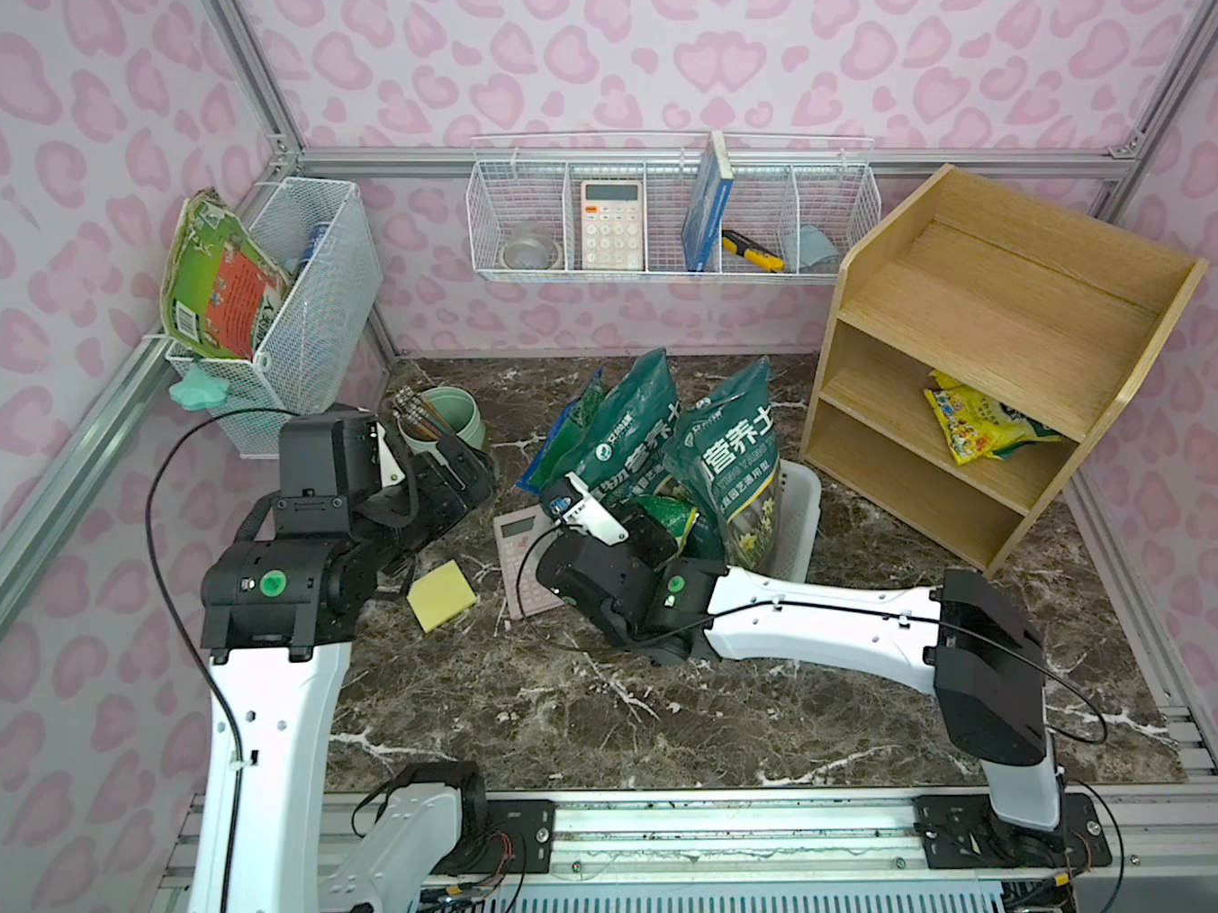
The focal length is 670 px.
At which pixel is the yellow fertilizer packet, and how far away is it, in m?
(976, 426), 0.864 m
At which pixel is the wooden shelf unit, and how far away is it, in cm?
(982, 341), 79.5 cm
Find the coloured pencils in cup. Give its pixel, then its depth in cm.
(423, 418), 93.3 cm
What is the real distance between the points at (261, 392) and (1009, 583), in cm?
97.7
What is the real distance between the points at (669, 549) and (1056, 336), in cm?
52.5
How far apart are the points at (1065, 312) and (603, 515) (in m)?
0.615
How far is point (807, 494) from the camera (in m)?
0.930
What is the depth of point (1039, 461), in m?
0.864
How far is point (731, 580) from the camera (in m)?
0.566
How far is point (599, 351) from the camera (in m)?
1.255
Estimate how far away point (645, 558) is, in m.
0.683
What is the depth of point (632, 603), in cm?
59.4
